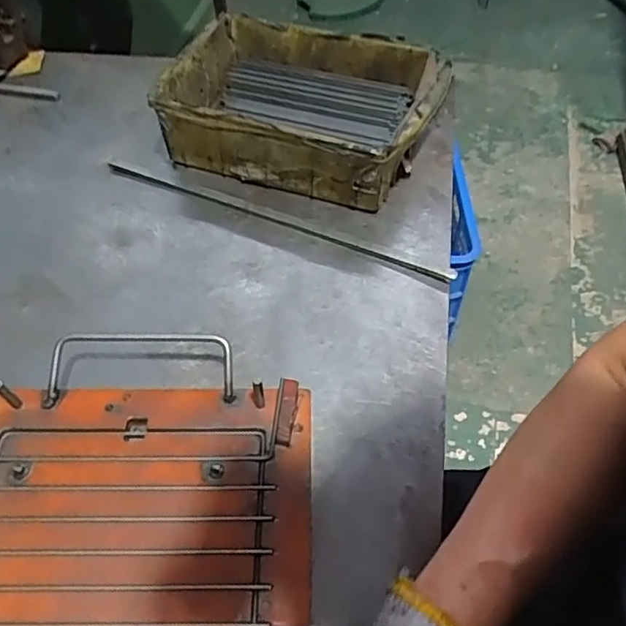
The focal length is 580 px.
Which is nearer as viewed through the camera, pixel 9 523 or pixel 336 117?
pixel 9 523

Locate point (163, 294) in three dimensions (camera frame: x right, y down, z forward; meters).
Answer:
(-0.126, -0.016, 0.487)

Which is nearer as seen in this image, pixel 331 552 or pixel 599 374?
pixel 599 374

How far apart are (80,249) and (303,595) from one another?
35.8 centimetres

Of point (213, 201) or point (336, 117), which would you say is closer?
point (213, 201)

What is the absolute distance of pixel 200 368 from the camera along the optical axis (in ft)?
1.47

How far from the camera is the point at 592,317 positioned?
1.30 meters

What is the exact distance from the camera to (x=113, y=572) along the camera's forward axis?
0.35m

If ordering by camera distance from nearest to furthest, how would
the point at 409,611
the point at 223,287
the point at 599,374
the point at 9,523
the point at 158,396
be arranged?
the point at 409,611 < the point at 599,374 < the point at 9,523 < the point at 158,396 < the point at 223,287

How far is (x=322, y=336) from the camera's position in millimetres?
466

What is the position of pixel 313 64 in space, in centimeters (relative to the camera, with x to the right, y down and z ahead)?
(0.0, -27.4, 63.5)

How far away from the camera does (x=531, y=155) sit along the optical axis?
64.55 inches

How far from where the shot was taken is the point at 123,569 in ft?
1.15

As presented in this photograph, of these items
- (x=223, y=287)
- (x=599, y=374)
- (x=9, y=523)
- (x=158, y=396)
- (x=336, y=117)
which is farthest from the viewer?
(x=336, y=117)

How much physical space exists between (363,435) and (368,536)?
0.07 m

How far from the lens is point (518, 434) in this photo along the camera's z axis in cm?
34.3

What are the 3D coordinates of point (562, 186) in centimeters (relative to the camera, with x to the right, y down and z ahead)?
(70.4, -35.7, 162.6)

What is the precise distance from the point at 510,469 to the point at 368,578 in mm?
117

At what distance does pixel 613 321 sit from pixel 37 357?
1.22 metres

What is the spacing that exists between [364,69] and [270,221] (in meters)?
0.21

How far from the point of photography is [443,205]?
556 mm

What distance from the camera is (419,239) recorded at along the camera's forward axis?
531 millimetres

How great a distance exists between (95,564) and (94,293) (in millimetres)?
224
